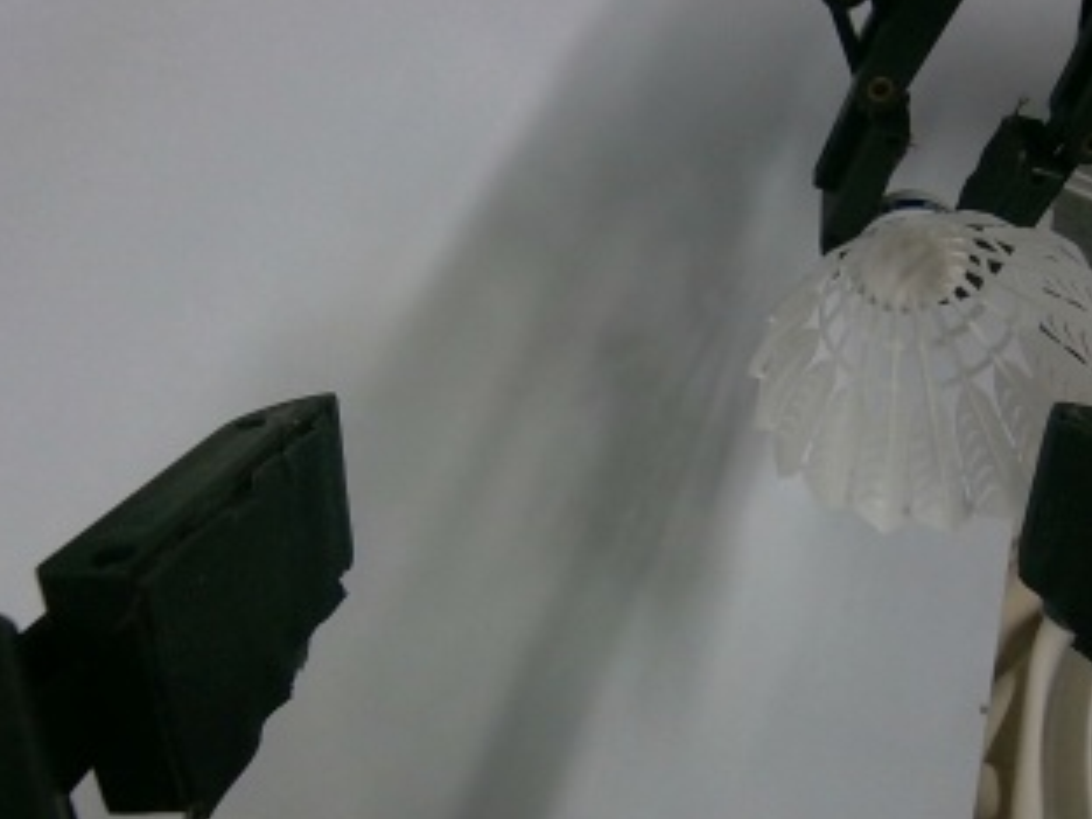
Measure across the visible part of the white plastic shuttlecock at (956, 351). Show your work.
Real size ≈ 6.3 cm
Edges: (813, 486), (1071, 245)
Apparent size = √((1071 − 813)² + (486 − 245)²) = 353 px
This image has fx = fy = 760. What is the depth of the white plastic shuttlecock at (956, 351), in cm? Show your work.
Depth = focal length × real size / apparent size = 760 × 6.3 / 353 = 13.6 cm
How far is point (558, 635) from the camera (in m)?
0.209
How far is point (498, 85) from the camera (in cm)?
28.9
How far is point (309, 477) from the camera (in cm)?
8.6
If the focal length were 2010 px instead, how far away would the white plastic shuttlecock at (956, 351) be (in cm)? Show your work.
Depth = focal length × real size / apparent size = 2010 × 6.3 / 353 = 35.9 cm
